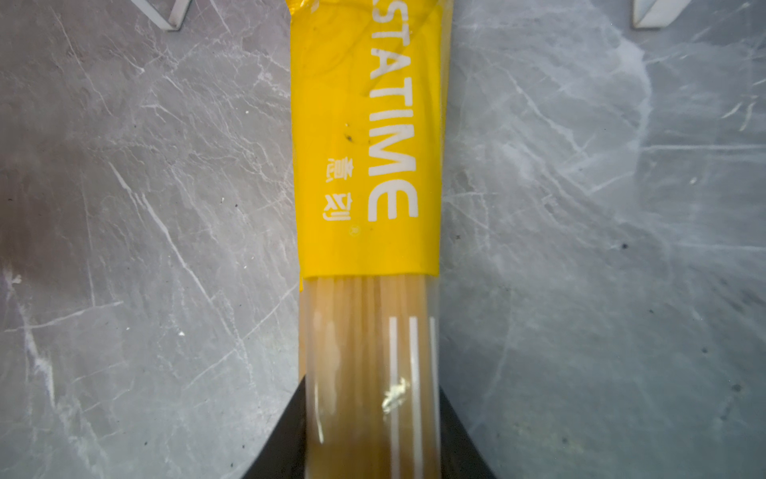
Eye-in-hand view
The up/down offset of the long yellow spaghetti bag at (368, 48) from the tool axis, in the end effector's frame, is 10 cm up.
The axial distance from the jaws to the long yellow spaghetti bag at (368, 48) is 5 cm.
